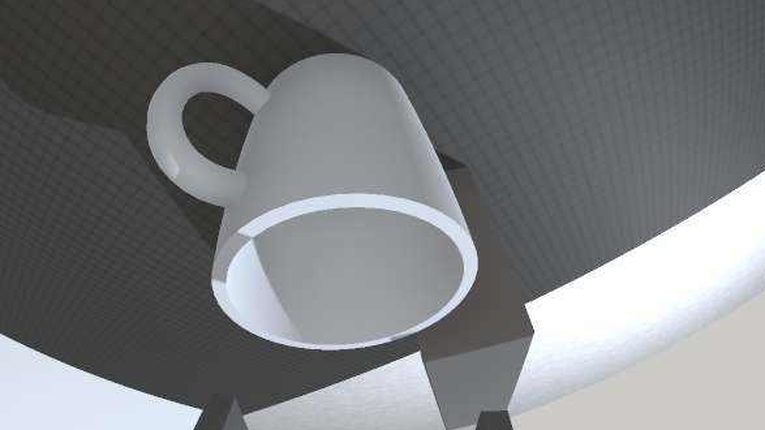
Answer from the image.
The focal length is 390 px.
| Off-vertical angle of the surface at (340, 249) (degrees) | 3° |
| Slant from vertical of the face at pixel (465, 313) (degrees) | 0° |
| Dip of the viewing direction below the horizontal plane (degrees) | 43° |
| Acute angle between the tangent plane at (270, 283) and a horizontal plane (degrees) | 88° |
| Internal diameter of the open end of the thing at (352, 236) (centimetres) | 6.9 cm |
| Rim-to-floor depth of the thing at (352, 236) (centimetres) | 8.4 cm |
